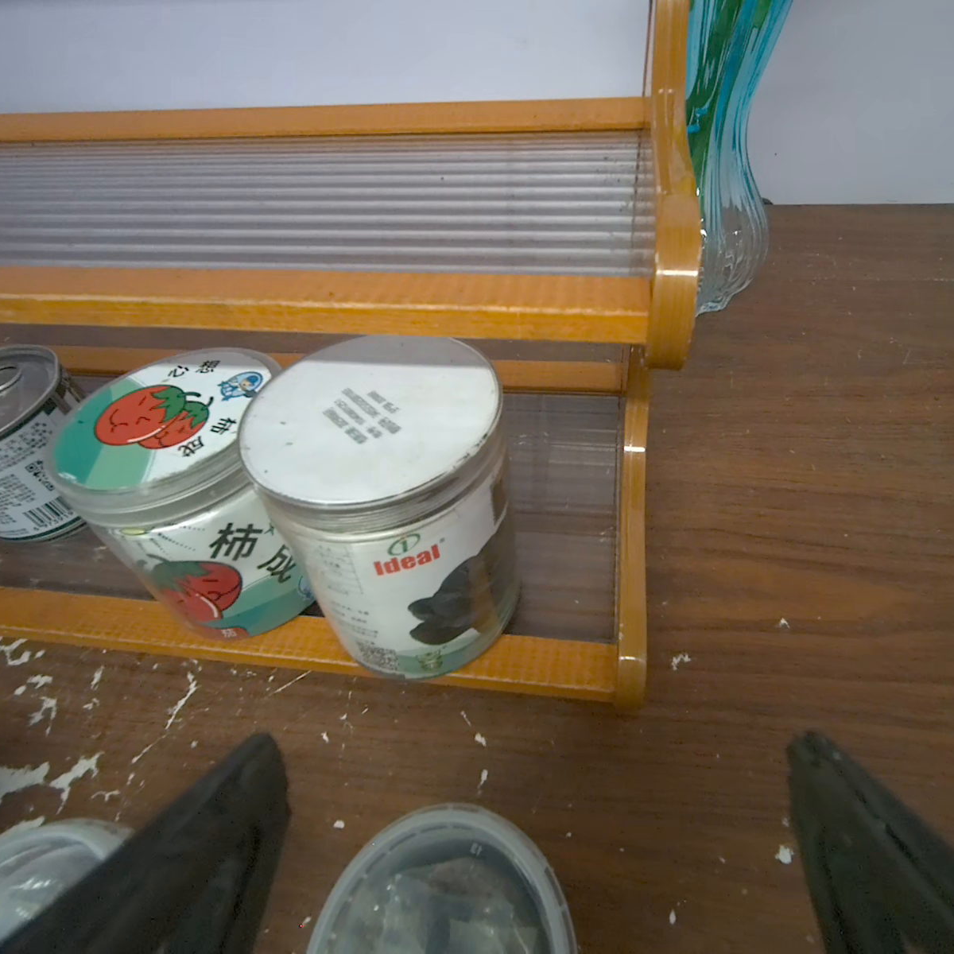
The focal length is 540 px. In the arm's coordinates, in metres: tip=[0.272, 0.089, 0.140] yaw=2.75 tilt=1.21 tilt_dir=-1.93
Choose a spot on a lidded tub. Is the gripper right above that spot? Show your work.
Lidded tub: at (441, 885)
Going straight down, the gripper lands at: (545, 850)
Error right in the picture ≈ -0.028 m
Error up in the picture ≈ -0.007 m
Picture right, in the arm's axes = (cos(yaw), sin(yaw)) = (cos(2.75), sin(2.75)) = (-0.924, 0.382)
Picture up, in the arm's axes = (-sin(yaw), cos(yaw)) = (-0.382, -0.924)
Move = error right × picture right + error up × picture up = -0.028 × (-0.924, 0.382) + (-0.007) × (-0.382, -0.924) = (0.029, -0.004) m
New position = tip + move = (0.272, 0.089) + (0.029, -0.004) = (0.301, 0.085) m
Length of the move = √(0.029² + (-0.004)²) = 0.029 m
Lined up (within 0.02 m)? 0.029 ≥ 0.02, so no
